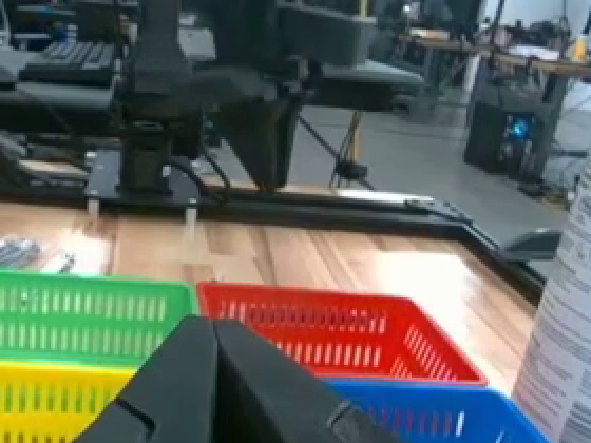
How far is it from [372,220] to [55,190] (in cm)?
36.3

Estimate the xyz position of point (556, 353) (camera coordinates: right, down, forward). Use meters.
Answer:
(0.141, 0.073, 0.412)

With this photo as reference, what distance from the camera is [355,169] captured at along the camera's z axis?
143.8 cm

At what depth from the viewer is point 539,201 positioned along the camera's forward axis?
4.331 m

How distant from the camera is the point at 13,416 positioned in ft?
1.057

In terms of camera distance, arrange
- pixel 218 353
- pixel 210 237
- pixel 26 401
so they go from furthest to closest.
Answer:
1. pixel 210 237
2. pixel 26 401
3. pixel 218 353

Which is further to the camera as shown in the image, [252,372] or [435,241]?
[435,241]

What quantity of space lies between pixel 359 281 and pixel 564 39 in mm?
4317

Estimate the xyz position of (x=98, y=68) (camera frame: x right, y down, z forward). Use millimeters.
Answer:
(-332, -259, 1116)

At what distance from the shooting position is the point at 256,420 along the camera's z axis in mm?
76

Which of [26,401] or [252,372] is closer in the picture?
[252,372]

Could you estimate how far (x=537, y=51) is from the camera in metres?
4.568

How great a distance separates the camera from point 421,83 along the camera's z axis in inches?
46.66

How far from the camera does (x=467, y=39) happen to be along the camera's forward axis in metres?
4.836

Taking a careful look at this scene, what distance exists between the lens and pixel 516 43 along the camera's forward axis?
4.782 metres

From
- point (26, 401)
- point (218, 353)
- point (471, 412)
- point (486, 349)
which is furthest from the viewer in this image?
point (486, 349)

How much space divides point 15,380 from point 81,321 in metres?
0.115

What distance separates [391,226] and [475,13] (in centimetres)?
430.5

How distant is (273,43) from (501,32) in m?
4.664

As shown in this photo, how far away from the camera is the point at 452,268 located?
74.1 centimetres

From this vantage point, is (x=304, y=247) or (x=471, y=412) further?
(x=304, y=247)

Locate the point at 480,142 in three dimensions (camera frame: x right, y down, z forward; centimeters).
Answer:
(117.5, -51.9, 482.1)

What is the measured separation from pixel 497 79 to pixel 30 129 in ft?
13.594
